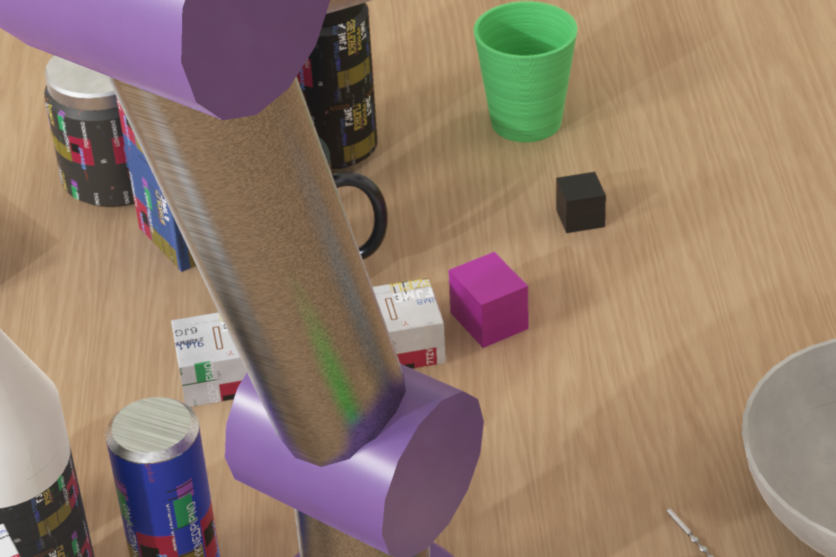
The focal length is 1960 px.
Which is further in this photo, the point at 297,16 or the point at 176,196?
the point at 176,196

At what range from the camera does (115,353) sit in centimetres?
135.9

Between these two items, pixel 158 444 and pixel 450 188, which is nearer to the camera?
pixel 158 444

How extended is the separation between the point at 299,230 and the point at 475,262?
0.507m

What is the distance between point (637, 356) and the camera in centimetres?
133.4

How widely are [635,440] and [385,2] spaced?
0.571 m

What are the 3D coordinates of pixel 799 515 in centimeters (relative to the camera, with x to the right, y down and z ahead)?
(22.0, 13.6, 112.8)

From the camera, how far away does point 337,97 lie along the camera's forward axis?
1.463 metres

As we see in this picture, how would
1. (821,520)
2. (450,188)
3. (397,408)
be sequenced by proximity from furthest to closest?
(450,188) > (821,520) > (397,408)

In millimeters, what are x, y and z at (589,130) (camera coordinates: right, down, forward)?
(135, -116, 1536)

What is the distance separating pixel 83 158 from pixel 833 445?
0.586 m

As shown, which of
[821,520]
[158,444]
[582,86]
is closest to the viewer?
[158,444]

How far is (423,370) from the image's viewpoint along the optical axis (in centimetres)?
133.2

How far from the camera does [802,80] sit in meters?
1.577

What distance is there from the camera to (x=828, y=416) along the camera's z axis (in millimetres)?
1250

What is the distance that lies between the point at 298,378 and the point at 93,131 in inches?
21.76

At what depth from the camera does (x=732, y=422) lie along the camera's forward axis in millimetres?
1281

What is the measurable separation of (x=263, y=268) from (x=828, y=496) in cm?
50.1

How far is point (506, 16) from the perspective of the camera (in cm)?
152.5

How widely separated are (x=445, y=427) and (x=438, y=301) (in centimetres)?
37.8

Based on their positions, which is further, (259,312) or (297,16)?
(259,312)

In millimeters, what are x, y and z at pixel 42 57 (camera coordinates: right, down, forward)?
(-316, -186, 1650)

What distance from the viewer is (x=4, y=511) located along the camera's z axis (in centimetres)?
104.4
